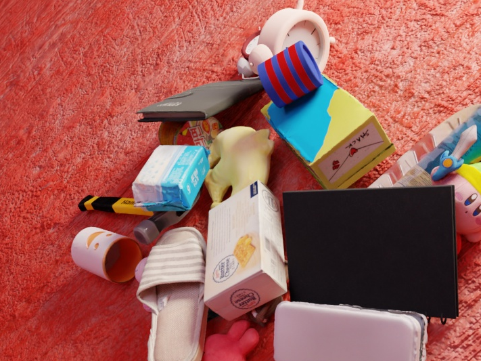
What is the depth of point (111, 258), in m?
1.060
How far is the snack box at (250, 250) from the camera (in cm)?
91.9
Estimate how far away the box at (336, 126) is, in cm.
96.1
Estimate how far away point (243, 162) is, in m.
1.013
